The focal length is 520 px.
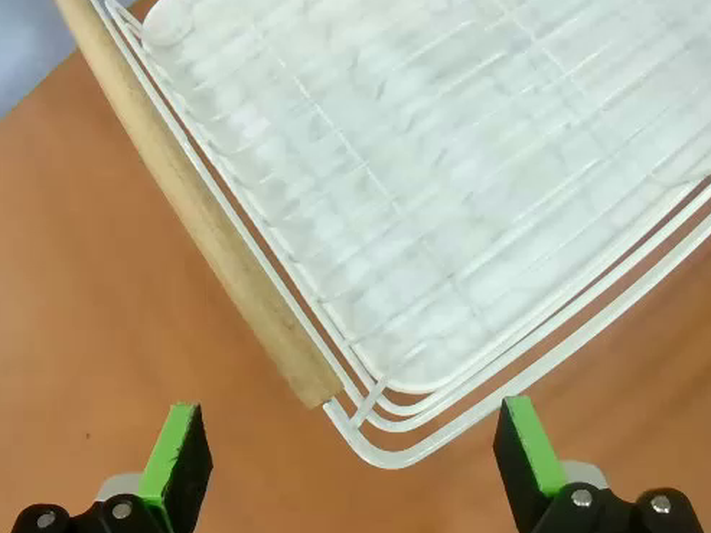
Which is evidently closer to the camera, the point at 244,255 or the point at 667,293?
the point at 244,255

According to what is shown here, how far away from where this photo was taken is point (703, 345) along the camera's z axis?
0.891 feet

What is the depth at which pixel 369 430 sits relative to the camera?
0.29 meters

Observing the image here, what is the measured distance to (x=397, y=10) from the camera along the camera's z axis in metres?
0.31

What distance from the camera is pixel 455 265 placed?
0.941ft

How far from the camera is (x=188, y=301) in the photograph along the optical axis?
30.5 centimetres

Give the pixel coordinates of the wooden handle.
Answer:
(196, 196)

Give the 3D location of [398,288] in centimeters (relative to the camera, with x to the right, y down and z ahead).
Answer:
(2.4, 1.2, 28.8)

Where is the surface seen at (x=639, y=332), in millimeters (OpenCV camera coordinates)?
(168, 39, 277)

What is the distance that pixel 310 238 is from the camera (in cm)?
29.5

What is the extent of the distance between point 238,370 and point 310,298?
0.06 metres

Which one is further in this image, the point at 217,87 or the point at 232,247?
the point at 217,87

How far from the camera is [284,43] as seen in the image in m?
0.31

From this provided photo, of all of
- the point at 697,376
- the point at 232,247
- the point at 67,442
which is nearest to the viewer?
the point at 232,247

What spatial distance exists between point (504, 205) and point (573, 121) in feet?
0.23

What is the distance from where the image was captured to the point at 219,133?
1.016 ft

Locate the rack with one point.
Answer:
(462,189)

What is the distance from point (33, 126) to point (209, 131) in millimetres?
155

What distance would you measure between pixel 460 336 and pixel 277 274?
110 millimetres
